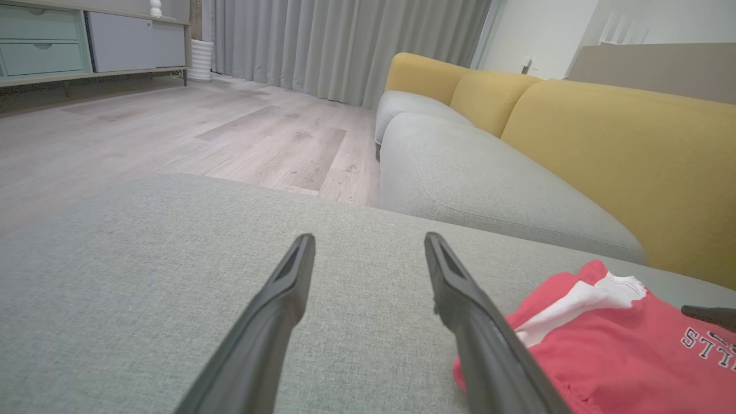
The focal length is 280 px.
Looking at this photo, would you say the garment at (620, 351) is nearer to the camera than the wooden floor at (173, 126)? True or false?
True
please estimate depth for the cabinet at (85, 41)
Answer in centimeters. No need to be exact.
143 centimeters
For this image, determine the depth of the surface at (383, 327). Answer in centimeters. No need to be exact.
21 centimeters
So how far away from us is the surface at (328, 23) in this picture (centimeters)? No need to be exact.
303 centimeters
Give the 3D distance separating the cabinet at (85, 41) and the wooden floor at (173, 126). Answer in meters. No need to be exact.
0.67 meters
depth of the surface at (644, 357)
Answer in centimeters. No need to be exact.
20 centimeters
